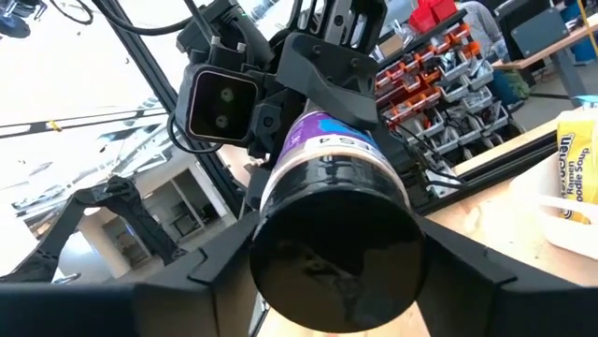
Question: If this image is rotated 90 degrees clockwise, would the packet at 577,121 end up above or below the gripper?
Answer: Below

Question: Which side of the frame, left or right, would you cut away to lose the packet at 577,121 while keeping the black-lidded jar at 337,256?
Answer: Right

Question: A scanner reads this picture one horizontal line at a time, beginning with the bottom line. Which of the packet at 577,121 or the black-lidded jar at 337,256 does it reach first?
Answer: The black-lidded jar

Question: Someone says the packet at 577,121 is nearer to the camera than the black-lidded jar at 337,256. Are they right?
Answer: No

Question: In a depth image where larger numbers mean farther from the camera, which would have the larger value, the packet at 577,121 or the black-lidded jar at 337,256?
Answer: The packet

